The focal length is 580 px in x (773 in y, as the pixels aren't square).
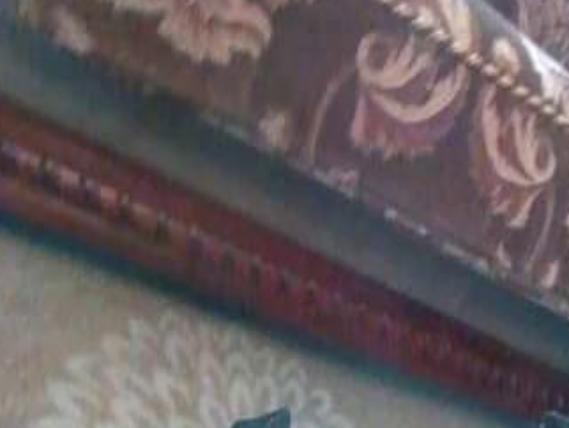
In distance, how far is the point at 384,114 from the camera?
24.55 inches

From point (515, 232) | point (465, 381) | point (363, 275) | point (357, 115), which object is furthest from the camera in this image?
point (465, 381)

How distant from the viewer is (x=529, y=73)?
0.667 m

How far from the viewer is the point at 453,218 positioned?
67.0cm

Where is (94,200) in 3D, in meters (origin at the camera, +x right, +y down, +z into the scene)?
(-0.203, -0.010, 0.681)

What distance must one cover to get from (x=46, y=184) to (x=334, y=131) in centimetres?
31.0

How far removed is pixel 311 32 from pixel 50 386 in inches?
15.04

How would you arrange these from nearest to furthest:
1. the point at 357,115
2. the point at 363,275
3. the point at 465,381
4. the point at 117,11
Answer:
the point at 117,11
the point at 357,115
the point at 363,275
the point at 465,381

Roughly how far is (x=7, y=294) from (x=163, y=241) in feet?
0.556

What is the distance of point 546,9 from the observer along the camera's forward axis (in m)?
1.239

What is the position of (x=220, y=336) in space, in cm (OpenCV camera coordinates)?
(-8.3, 12.6, 80.6)

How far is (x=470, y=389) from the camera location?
0.869m

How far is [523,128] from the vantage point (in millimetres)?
663

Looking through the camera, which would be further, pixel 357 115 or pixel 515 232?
pixel 515 232

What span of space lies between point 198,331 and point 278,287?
0.123 meters

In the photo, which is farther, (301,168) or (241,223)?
(241,223)

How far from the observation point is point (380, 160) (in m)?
0.636

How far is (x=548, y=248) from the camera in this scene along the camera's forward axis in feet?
2.322

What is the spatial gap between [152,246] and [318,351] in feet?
0.984

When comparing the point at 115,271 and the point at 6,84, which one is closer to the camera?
the point at 6,84

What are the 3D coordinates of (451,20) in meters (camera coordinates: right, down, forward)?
(0.188, -0.163, 0.627)

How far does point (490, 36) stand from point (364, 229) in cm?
24.0

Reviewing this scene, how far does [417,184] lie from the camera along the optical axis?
0.652m
